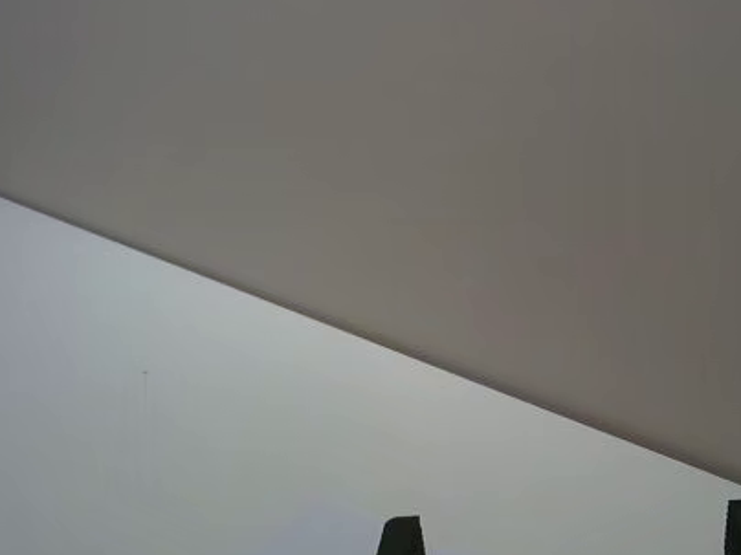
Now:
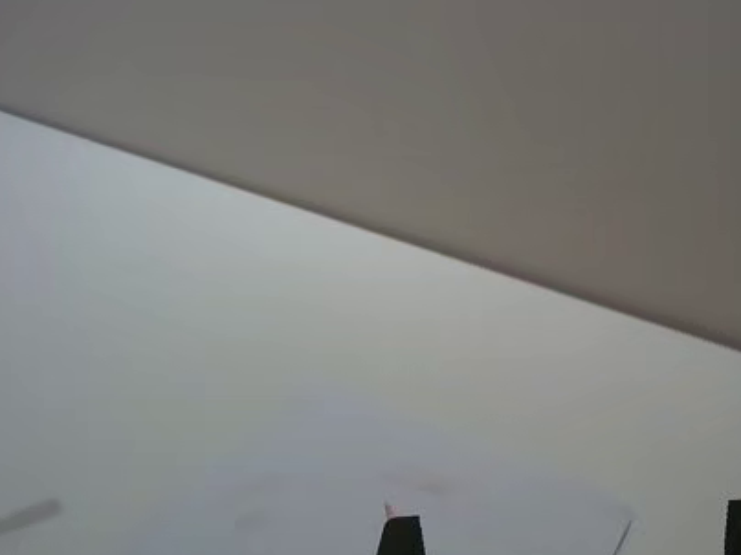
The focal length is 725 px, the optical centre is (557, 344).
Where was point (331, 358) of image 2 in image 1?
[337, 472]
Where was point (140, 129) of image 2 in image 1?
[167, 235]
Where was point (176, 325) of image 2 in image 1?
[187, 431]
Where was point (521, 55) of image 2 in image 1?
[539, 195]
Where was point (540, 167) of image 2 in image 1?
[550, 296]
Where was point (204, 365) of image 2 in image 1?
[212, 474]
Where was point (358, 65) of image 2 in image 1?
[384, 192]
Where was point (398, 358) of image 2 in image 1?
[404, 475]
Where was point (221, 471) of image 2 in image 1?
out of view
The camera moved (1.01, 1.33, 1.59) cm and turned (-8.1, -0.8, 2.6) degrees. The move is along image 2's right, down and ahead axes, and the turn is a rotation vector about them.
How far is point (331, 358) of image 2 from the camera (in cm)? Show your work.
In image 1: (337, 472)
Lens distortion: small
Without the rotation = (337, 472) rotated by (8.1, 0.8, -2.6) degrees = (355, 377)
Parallax in x = 355 - 331 = 24 px
Pixels from centre = 355 - 557 = -202 px
Depth = (focal length * move right - pixels from centre * move ahead) / parallax = (725 * 1.01 - (-202) * 1.59) / 24 = (732.25 - (-321.18)) / 24 = 1053.43 / 24 = 43.9 cm
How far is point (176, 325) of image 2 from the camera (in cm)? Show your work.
In image 1: (187, 431)
Lens distortion: small
Without the rotation = (187, 431) rotated by (8.1, 0.8, -2.6) degrees = (205, 344)
Parallax in x = 205 - 176 = 29 px
Pixels from centre = 205 - 557 = -352 px
Depth = (focal length * move right - pixels from centre * move ahead) / parallax = (725 * 1.01 - (-352) * 1.59) / 29 = (732.25 - (-559.68)) / 29 = 1291.93 / 29 = 44.5 cm
